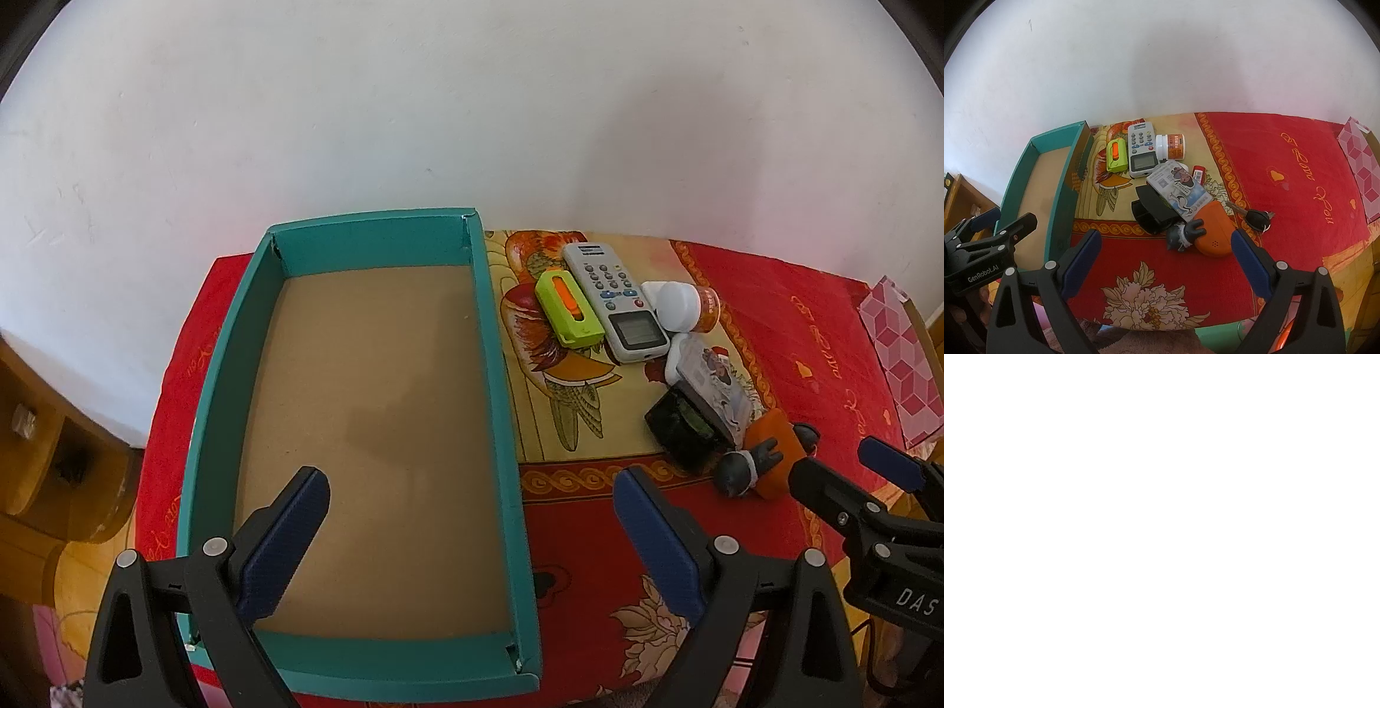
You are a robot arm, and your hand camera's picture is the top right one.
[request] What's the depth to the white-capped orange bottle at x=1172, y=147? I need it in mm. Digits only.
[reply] 241
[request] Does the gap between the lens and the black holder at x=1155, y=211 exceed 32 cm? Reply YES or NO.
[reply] NO
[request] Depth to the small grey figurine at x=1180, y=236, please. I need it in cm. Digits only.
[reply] 19.2
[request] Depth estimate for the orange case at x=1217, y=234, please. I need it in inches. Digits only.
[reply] 7.1
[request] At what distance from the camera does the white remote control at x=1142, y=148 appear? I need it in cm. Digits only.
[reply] 29.3
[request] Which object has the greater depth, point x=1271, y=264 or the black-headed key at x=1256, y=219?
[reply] black-headed key at x=1256, y=219
